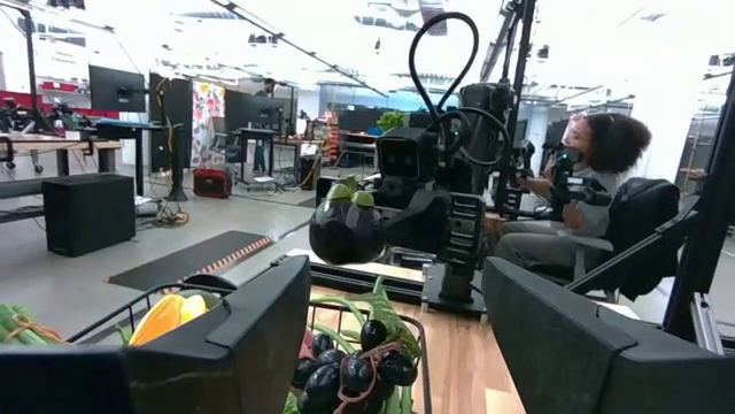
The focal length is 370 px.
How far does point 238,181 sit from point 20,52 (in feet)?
9.331

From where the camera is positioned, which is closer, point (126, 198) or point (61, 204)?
point (61, 204)

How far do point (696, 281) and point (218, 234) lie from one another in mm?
3835

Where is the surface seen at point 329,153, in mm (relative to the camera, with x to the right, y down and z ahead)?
(-621, -858, 5664)

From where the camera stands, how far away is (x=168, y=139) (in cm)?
444.0

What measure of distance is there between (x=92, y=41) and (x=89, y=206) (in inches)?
115.19

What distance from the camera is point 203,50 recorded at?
5.375 meters

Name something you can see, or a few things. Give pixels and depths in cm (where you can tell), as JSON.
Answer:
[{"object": "basket", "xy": [368, 366], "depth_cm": 21.9}, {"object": "person", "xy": [586, 161]}]

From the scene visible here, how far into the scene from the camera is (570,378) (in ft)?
0.222

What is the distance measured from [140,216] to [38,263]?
132.0 cm

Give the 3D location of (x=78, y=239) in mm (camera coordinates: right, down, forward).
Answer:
(-2240, 228, 2831)

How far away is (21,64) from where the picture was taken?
3478 mm

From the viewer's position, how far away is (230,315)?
2.71 inches

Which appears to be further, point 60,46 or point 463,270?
point 60,46

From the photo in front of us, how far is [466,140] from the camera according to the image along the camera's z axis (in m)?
0.413

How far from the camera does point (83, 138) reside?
3.306 meters

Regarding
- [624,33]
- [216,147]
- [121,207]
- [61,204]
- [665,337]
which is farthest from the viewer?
[216,147]

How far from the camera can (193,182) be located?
5294 mm
